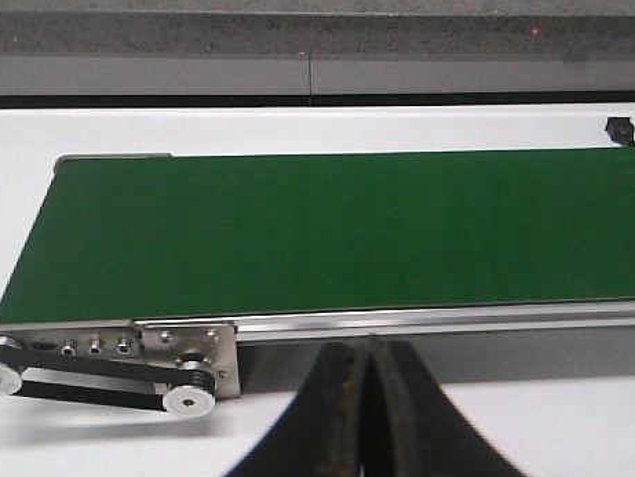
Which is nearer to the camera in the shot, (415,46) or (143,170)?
(143,170)

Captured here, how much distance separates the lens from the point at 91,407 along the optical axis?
0.412 metres

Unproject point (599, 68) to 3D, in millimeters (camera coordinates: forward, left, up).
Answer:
(638, -273, 165)

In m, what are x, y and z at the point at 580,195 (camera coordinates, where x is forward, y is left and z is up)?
(0.443, -0.176, 0.029)

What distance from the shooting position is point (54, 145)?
617 millimetres

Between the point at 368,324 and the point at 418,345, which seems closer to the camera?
the point at 368,324

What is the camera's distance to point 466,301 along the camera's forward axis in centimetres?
37.7

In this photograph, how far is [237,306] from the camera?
378mm

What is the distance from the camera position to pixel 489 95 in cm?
66.2

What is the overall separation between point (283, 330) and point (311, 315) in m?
0.018

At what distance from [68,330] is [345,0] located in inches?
15.48

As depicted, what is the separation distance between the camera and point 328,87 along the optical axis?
0.658 metres

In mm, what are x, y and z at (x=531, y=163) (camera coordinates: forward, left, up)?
(470, -152, 53)

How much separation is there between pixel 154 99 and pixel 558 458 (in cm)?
48.7

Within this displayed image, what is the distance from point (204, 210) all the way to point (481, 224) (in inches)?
6.99

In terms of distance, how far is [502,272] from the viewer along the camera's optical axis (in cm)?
39.2

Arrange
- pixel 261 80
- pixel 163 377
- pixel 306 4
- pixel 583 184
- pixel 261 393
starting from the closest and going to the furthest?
pixel 163 377, pixel 261 393, pixel 583 184, pixel 306 4, pixel 261 80

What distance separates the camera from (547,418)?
1.305 ft

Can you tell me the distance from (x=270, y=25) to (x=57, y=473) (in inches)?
15.80

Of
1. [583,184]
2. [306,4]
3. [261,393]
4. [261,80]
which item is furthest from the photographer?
[261,80]

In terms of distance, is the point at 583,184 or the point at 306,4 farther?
the point at 306,4

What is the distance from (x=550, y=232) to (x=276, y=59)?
329mm

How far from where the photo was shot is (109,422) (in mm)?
405
